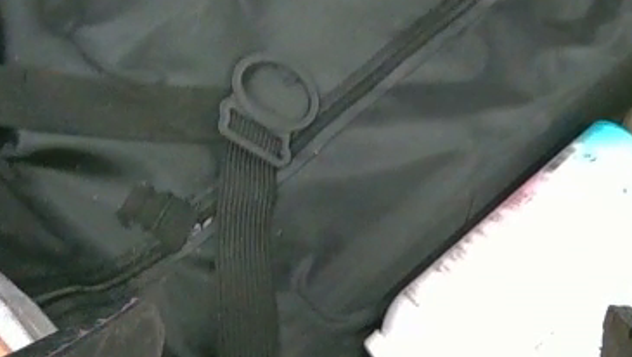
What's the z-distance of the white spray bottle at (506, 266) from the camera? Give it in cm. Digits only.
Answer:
29.0
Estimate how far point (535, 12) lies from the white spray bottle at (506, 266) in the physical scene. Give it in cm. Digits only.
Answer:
11.5
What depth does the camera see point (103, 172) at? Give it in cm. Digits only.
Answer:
31.4
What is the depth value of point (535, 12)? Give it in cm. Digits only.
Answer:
32.5
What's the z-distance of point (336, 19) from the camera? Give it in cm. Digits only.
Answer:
32.6
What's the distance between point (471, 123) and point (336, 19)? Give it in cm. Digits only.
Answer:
7.3
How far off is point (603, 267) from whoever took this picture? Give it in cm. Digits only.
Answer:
28.5
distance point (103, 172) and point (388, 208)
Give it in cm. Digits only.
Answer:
11.7
